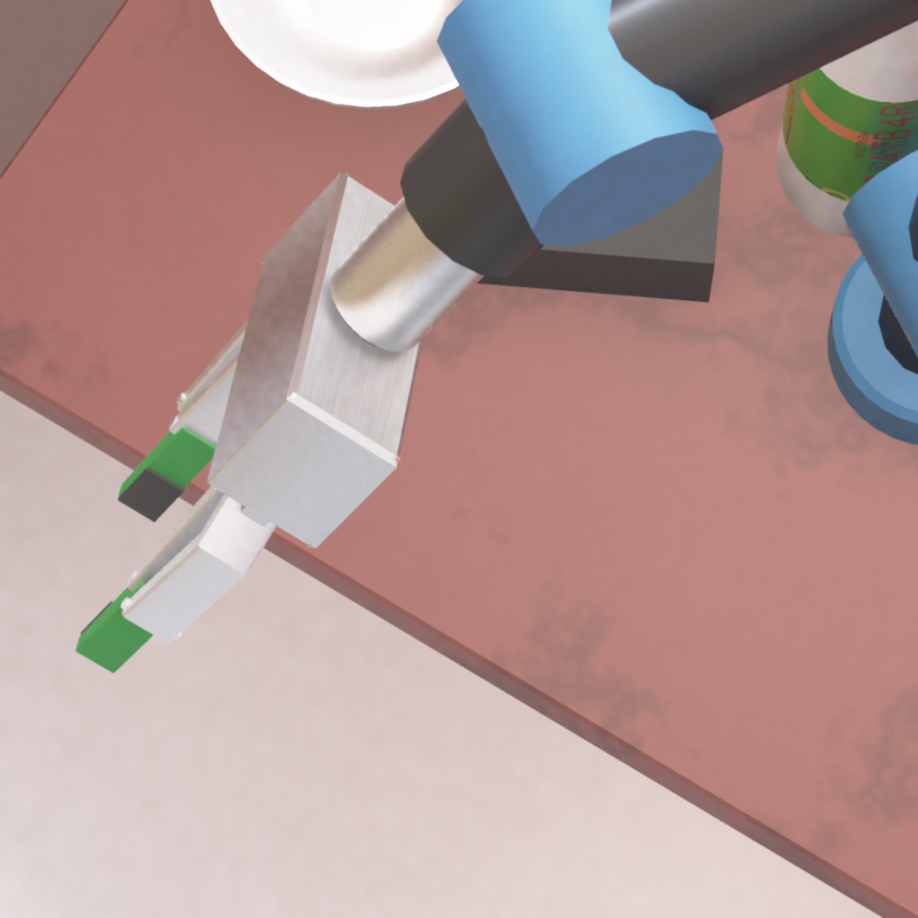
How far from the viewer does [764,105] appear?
1813 mm

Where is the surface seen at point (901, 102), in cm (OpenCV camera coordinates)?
(18.7, -15.1, 165.0)

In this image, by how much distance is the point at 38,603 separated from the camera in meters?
2.54

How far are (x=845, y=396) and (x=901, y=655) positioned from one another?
4.80 inches

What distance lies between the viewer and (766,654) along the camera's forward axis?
5.661 feet

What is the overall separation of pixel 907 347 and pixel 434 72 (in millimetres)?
263

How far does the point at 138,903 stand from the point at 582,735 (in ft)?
2.62

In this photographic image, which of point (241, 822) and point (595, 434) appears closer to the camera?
point (595, 434)

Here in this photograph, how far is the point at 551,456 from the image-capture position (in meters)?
1.76

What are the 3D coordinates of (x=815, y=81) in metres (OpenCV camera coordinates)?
(0.153, -0.162, 1.669)

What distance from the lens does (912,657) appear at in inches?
67.91

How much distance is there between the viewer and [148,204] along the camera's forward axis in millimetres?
1798

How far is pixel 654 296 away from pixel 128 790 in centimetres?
83.1

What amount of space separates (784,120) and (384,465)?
1.364 ft

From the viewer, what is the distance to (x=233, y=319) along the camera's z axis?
177.9cm

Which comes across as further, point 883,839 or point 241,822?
point 241,822

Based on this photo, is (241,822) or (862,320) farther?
(241,822)

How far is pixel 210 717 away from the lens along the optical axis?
2.52 metres

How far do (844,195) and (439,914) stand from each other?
2.789 feet

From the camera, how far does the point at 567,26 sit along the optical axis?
4.414 ft

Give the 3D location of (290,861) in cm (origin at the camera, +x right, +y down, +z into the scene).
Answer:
(-10.7, 25.6, 248.4)
